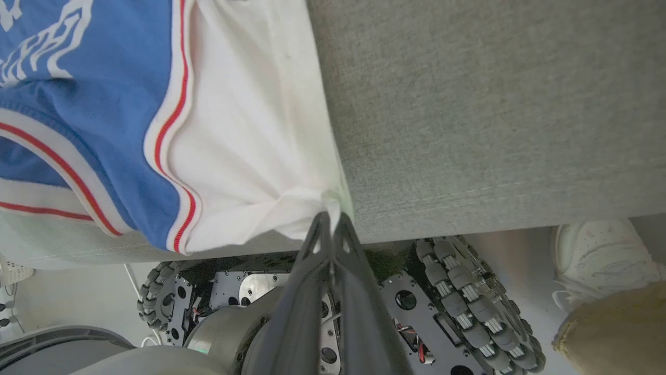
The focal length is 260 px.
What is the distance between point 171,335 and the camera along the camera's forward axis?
59.0 centimetres

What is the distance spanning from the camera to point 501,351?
0.272 metres

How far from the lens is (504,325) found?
0.268 metres

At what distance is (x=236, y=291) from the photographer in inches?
20.02

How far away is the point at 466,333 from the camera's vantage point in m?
0.283

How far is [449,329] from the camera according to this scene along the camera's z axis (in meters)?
0.297

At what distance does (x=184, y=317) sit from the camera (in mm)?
564

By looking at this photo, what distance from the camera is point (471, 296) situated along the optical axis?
275mm

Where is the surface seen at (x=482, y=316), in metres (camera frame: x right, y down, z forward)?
(0.165, 0.140, 0.272)

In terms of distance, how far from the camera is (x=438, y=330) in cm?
30.2

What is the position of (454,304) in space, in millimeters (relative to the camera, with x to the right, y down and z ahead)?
(139, 131, 283)
